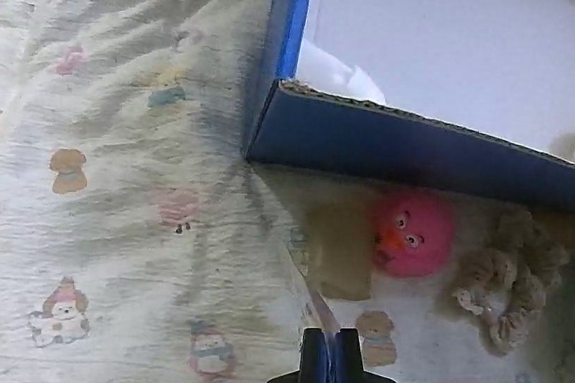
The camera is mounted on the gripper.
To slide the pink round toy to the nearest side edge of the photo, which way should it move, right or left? Right.
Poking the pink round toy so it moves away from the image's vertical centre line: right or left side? Left.
